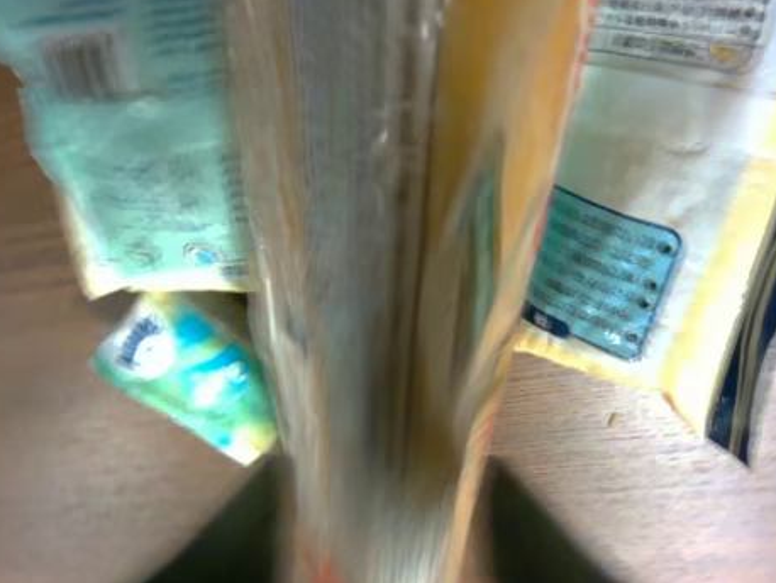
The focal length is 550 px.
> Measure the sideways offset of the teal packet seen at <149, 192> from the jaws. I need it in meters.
0.065 m left
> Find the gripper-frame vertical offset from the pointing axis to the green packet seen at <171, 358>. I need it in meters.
0.036 m down
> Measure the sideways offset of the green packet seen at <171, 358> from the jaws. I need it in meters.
0.076 m left
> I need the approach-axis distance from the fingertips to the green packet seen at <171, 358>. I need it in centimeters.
9.7 cm
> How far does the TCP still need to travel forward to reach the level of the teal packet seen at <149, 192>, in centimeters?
7.8 cm
